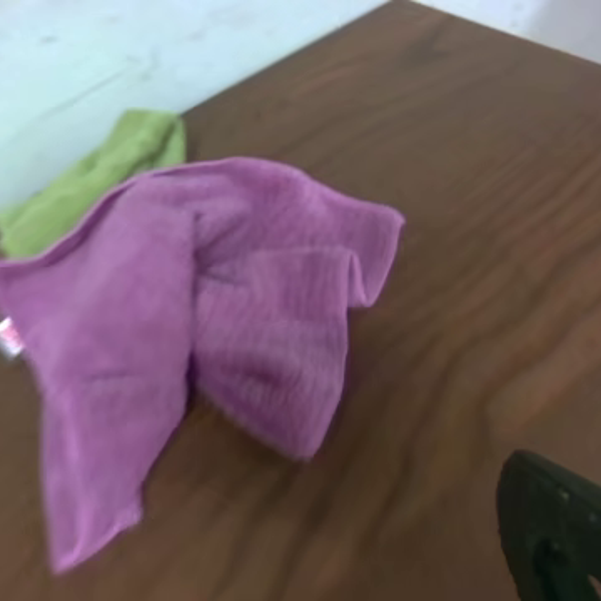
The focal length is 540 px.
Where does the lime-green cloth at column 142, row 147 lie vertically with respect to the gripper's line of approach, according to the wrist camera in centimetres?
Up: 1.3 cm
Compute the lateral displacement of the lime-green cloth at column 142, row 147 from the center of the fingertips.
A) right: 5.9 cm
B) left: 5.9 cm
B)
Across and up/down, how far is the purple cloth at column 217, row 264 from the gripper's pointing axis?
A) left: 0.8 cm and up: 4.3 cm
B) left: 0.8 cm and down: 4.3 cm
B)
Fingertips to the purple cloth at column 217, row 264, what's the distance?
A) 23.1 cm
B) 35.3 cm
A)
